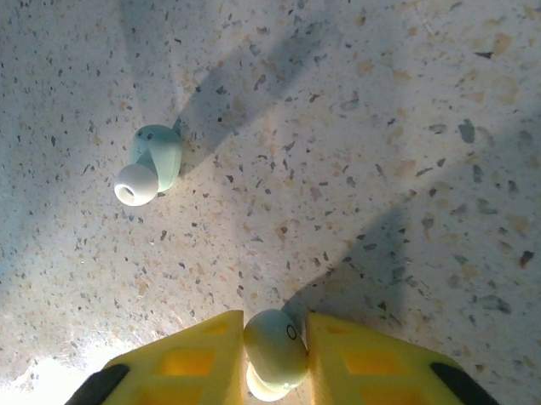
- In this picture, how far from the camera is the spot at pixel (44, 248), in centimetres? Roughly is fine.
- approximately 16 centimetres
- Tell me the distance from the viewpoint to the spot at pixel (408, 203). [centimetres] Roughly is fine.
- approximately 8 centimetres
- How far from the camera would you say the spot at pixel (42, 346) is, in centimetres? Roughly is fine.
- approximately 17 centimetres
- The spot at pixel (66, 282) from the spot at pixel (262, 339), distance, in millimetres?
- approximately 110 millimetres
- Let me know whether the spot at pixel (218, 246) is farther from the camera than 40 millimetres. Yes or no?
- yes
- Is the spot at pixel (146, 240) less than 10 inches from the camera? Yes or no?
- yes
